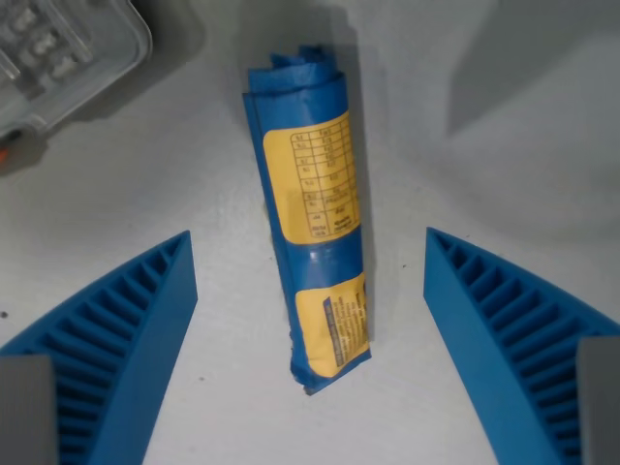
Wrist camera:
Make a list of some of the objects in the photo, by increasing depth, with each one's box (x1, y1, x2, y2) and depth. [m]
1. clear plastic box: [0, 0, 152, 140], 0.216 m
2. blue rolled wrapper: [244, 46, 371, 393], 0.216 m

